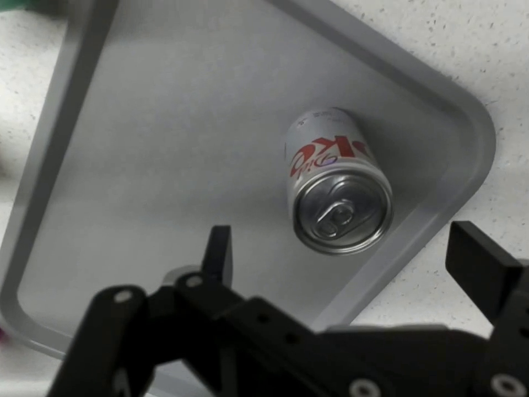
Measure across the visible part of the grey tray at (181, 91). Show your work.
Actual span ≈ 36.5 cm
Edge pixels: (22, 178), (484, 178)
Span in pixels = 484 - 22 = 462 px
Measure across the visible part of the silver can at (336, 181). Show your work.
Actual span ≈ 5.2 cm
Edge pixels: (288, 184), (385, 178)
Span in pixels = √((385 - 288)² + (184 - 178)²) = 97 px
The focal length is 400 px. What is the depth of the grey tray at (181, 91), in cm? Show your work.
Distance = focal length · actual span / span in pixels = 400 · 36.5 / 462 = 31.6 cm
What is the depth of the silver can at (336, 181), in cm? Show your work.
Distance = focal length · actual span / span in pixels = 400 · 5.2 / 97 = 21.4 cm
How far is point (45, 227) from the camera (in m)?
0.360
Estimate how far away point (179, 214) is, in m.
0.347
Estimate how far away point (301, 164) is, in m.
0.235
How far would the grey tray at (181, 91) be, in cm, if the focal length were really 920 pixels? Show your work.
Distance = focal length · actual span / span in pixels = 920 · 36.5 / 462 = 72.7 cm
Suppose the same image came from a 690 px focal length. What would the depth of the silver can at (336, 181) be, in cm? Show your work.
Distance = focal length · actual span / span in pixels = 690 · 5.2 / 97 = 37.0 cm
